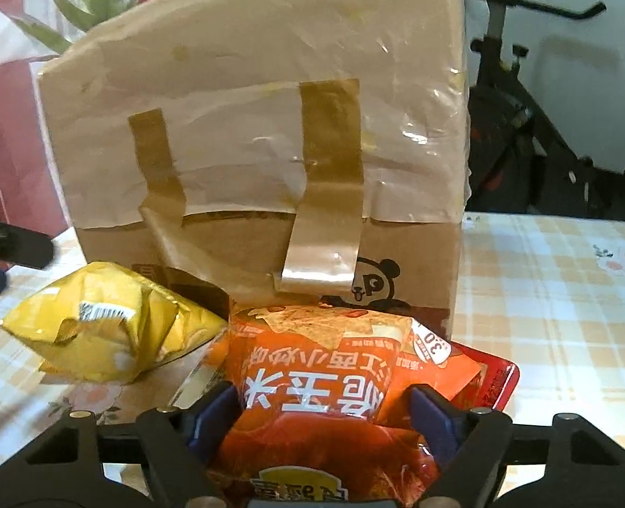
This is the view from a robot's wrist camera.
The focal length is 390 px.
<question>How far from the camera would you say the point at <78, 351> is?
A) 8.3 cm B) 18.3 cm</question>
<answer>B</answer>
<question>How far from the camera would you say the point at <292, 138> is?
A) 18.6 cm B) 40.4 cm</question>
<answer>A</answer>
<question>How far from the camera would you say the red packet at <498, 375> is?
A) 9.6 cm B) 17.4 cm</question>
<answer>B</answer>
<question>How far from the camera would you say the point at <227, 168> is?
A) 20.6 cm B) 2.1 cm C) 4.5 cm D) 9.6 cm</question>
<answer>A</answer>
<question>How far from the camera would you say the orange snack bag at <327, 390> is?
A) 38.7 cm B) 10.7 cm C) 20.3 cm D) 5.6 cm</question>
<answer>B</answer>
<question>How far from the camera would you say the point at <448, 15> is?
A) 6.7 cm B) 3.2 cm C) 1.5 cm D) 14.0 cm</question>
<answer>D</answer>
